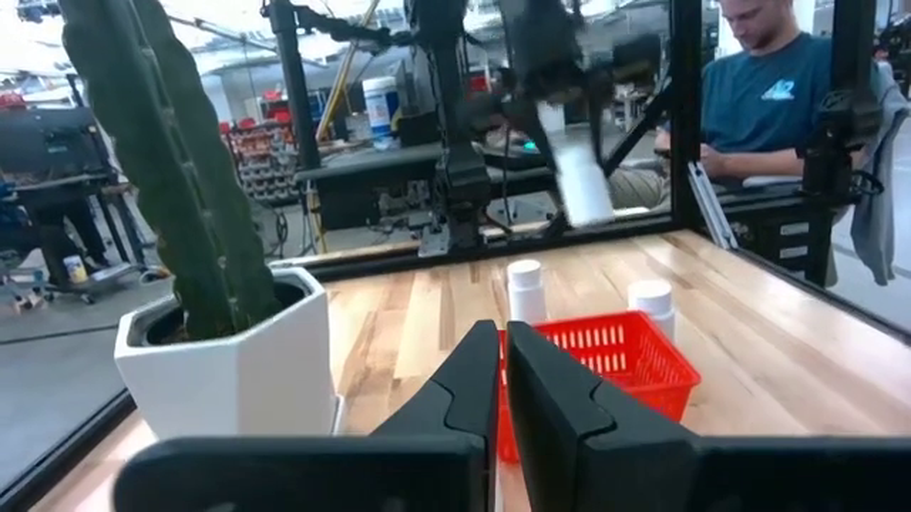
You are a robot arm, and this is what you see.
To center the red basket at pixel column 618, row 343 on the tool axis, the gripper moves 13.2 centimeters to the right and 15.6 centimeters down.
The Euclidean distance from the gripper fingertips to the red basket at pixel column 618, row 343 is 33.7 centimeters.
